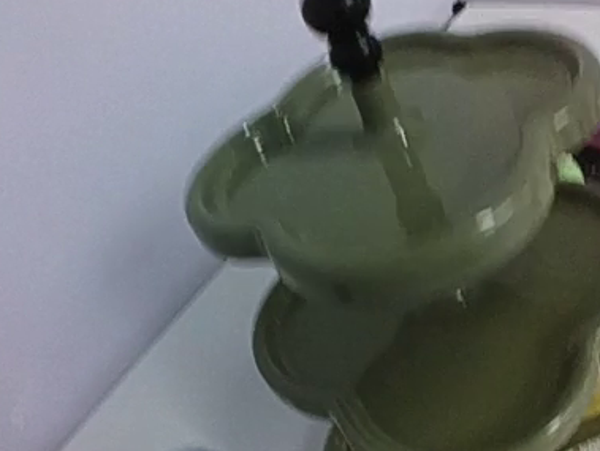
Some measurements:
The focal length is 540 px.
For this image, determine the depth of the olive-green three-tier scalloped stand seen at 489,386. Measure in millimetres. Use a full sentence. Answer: The estimated depth of the olive-green three-tier scalloped stand seen at 489,386 from the camera is 254 mm.
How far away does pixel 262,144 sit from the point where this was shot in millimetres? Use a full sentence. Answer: The estimated depth of pixel 262,144 from the camera is 292 mm.
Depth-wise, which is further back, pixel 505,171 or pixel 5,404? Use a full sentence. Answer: Between pixel 5,404 and pixel 505,171, the one that lies farther from the camera is pixel 5,404.
